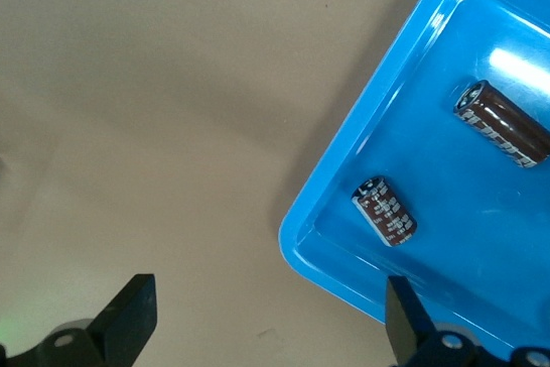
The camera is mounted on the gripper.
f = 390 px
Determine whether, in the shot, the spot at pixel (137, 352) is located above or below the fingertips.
Below
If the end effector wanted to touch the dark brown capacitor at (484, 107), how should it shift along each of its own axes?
Right 0.131 m; up 0.081 m; forward 0.093 m
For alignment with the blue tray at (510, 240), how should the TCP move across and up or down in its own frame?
Right 0.177 m; down 0.021 m
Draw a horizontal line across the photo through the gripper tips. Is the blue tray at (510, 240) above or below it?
Above
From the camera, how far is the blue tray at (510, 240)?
0.302 m
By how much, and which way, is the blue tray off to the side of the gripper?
Right 0.177 m
